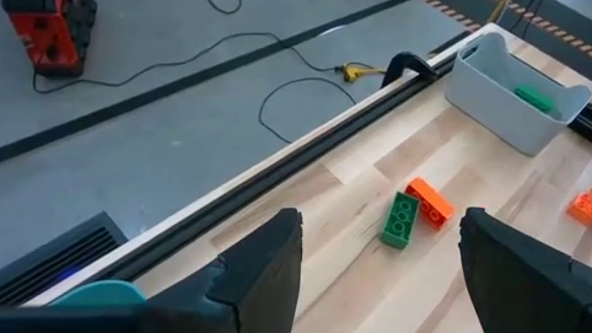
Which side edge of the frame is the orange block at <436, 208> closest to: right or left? Right
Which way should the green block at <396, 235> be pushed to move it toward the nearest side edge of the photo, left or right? Right
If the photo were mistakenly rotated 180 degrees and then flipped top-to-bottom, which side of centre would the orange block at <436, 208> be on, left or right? Left
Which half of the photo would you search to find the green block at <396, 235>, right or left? Right
